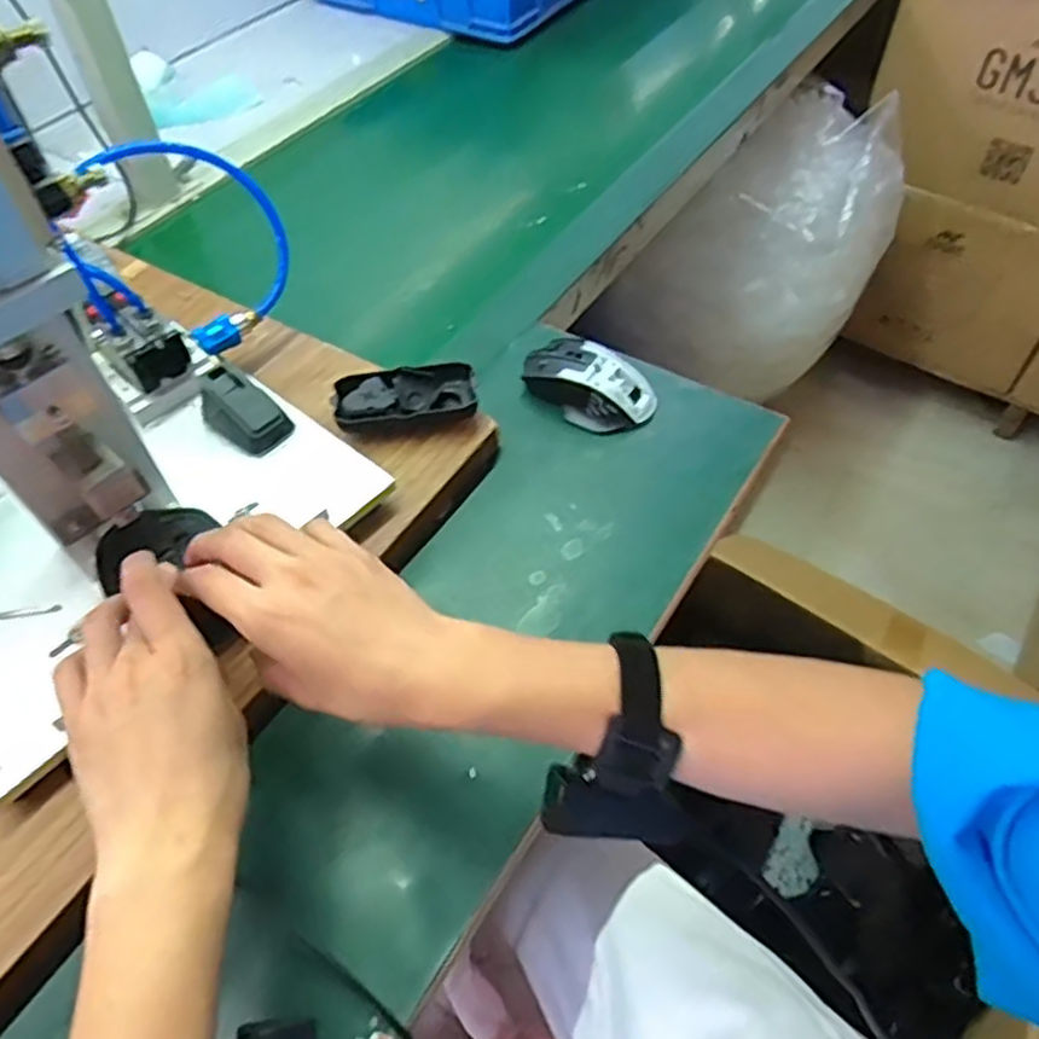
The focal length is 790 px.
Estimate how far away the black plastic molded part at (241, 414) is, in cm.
57.2
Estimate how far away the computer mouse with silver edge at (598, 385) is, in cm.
65.6
